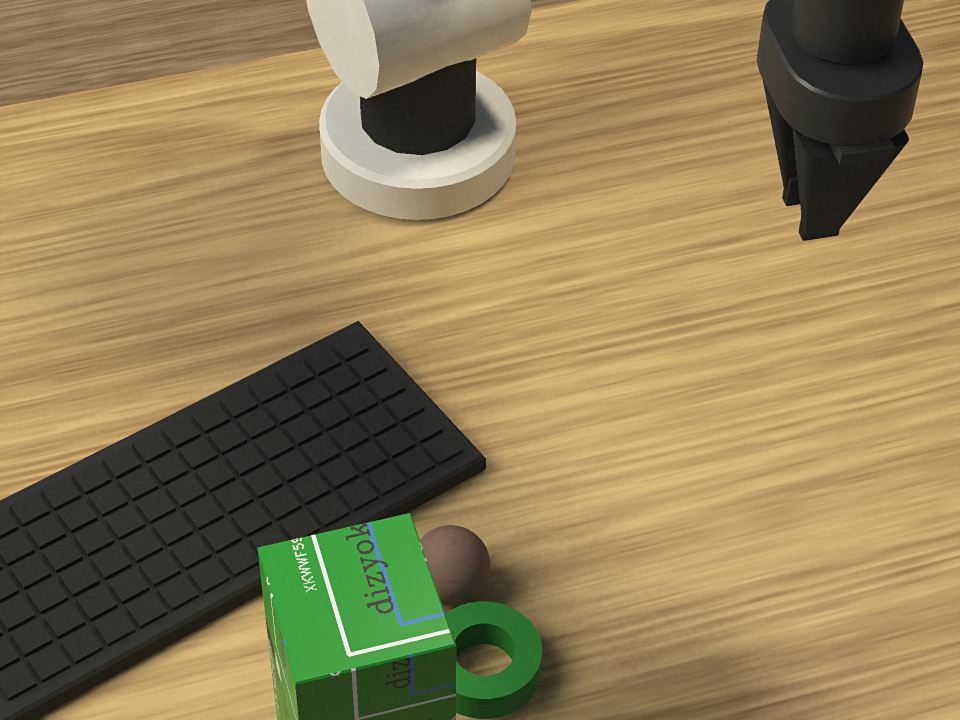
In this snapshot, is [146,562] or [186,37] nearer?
[146,562]

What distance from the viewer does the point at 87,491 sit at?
42.97 inches

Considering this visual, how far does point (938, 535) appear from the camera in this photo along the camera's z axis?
43.30 inches

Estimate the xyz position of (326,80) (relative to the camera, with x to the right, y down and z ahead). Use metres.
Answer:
(-0.105, -0.191, 1.353)

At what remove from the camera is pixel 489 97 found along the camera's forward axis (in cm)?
129.0

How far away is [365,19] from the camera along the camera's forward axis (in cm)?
114.9

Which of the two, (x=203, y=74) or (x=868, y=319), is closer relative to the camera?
(x=868, y=319)

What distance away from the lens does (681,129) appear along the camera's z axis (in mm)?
1324

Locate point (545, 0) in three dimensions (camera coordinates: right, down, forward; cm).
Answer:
(8.6, -47.0, 259.4)

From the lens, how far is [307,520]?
1.079 m

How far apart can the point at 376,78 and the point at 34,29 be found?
1485 mm

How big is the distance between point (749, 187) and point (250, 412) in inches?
14.62

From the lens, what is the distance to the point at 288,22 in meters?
2.556

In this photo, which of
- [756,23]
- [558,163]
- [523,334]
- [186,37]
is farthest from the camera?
[186,37]

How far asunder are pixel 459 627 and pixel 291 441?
0.160 m

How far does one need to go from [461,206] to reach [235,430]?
0.758 ft

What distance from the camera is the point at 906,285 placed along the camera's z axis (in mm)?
1229
